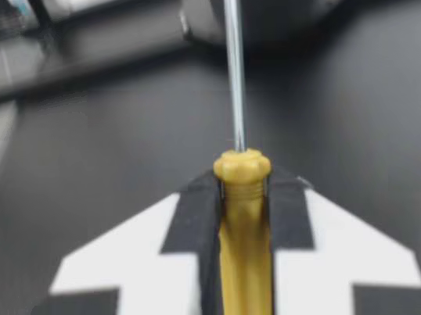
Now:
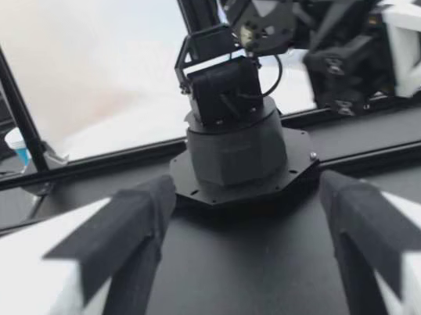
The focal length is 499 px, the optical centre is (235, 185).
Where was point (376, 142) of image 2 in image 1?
out of view
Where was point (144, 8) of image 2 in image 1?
out of view
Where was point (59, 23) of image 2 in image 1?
out of view
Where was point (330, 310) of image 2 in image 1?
[375, 162]
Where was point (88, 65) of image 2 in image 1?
out of view
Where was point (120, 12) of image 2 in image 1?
out of view
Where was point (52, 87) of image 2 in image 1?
out of view
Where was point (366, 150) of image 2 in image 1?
out of view
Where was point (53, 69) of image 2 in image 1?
out of view
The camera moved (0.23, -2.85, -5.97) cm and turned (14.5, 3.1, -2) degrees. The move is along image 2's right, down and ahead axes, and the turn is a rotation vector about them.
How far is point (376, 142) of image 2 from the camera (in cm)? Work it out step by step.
Match in image 1: out of view, so can't triangulate
Estimated depth ≈ 71.6 cm
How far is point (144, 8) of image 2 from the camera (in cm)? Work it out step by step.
Match in image 1: out of view, so can't triangulate
Estimated depth ≈ 76.3 cm
